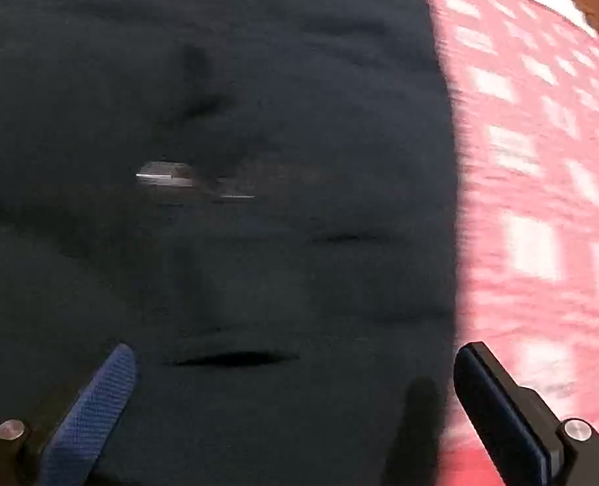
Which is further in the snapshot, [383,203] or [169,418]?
[383,203]

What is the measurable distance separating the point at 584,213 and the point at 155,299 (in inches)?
11.28

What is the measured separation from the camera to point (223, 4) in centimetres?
22.1

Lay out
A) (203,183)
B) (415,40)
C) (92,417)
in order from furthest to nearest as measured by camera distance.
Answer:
(415,40) → (203,183) → (92,417)

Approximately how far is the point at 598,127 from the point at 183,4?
0.414 meters

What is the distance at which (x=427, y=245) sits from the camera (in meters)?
0.165

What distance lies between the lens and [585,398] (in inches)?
6.72

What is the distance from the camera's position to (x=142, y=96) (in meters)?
0.167

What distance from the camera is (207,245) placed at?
138 millimetres

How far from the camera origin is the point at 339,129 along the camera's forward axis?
0.615 feet

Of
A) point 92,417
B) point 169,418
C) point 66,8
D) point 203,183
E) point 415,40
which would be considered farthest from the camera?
point 415,40

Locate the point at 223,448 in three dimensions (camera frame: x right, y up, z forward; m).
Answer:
(-0.022, -0.058, 0.103)

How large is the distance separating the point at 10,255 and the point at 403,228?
15.4cm

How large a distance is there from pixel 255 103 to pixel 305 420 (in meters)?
0.140

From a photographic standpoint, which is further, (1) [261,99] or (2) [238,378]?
(1) [261,99]

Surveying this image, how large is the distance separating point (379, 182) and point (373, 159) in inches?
0.51

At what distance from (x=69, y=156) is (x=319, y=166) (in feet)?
0.348

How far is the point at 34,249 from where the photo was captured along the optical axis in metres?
0.119

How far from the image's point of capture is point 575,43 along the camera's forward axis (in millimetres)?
494

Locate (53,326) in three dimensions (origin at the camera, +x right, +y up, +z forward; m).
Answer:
(-0.077, -0.027, 0.109)

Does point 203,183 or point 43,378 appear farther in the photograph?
point 203,183

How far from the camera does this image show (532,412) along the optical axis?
7.3 centimetres

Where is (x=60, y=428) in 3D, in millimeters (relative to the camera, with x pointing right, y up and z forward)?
(-48, -38, 66)
